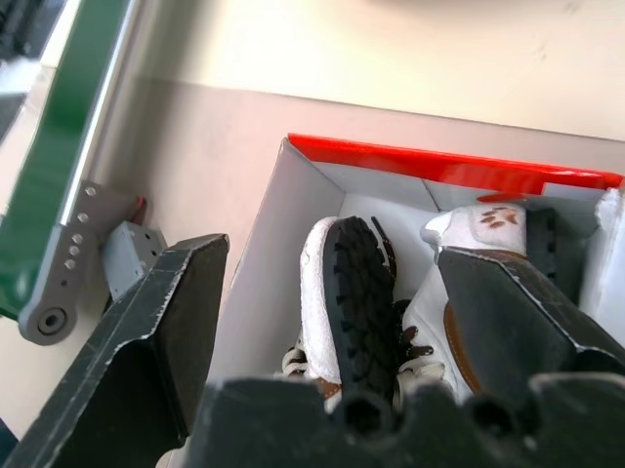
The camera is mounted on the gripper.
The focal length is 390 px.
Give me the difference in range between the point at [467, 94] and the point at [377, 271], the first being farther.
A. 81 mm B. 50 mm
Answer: B
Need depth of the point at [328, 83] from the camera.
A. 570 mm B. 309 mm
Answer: B
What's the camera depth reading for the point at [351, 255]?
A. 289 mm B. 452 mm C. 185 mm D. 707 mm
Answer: C
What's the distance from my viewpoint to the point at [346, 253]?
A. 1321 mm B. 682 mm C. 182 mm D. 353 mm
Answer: C
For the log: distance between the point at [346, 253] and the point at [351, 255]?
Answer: 4 mm
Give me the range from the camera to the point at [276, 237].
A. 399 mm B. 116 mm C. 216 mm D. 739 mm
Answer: C
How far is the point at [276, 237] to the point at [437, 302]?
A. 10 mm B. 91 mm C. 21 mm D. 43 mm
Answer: B
